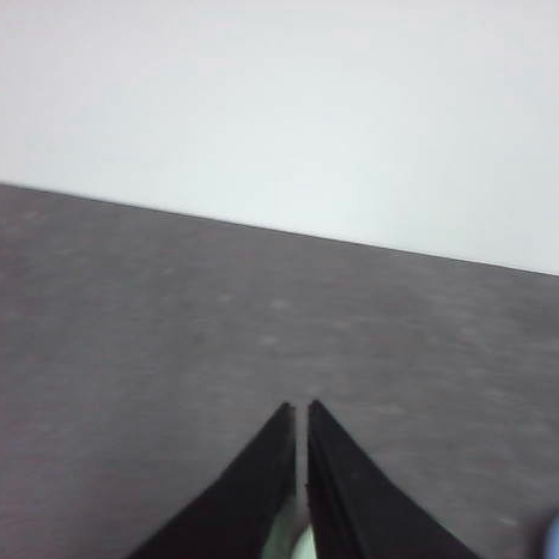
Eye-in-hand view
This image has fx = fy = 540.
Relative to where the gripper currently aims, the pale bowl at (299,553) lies 0.3 cm to the left and 24.0 cm down.
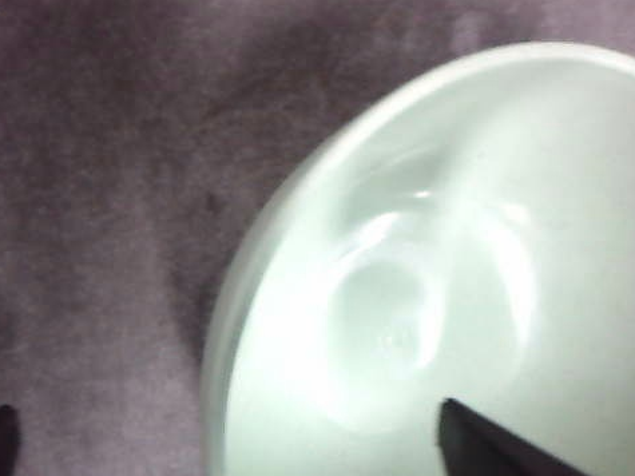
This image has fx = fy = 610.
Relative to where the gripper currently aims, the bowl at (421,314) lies 5.2 cm to the right and 0.1 cm up.
